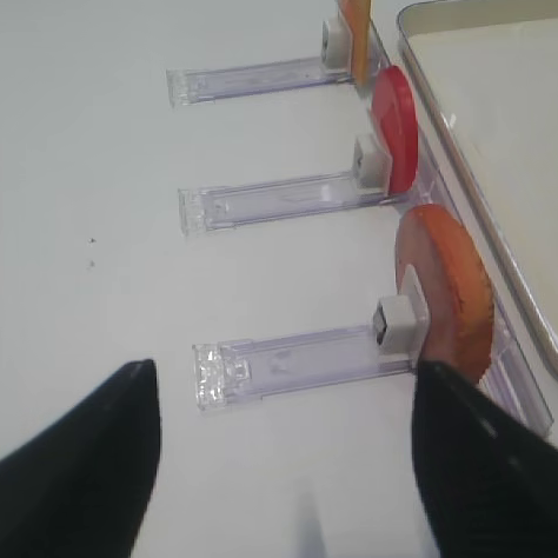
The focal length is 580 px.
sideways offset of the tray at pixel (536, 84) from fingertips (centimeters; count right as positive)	+21.1
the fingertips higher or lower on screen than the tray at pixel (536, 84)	lower
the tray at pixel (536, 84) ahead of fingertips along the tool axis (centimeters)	39.0
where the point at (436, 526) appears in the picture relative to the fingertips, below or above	below
